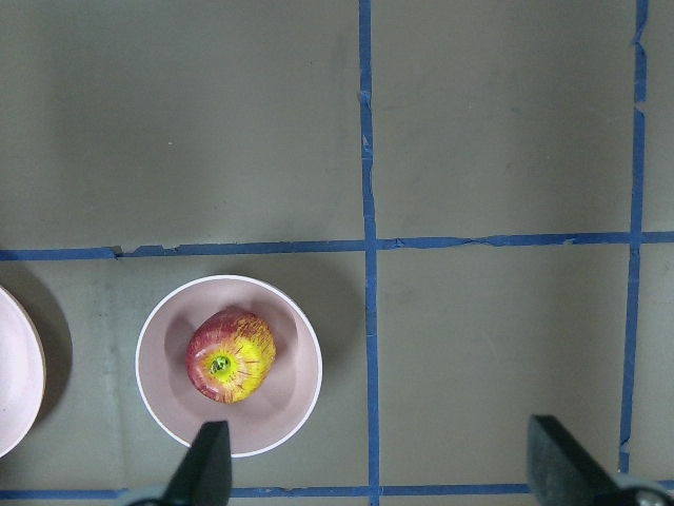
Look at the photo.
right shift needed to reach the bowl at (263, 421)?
no

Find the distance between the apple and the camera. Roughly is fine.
39 cm

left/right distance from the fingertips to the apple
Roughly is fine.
left 10 cm

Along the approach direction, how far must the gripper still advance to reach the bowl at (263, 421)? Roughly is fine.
25 cm

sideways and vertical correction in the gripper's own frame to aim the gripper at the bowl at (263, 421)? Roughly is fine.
left 8 cm, then down 11 cm

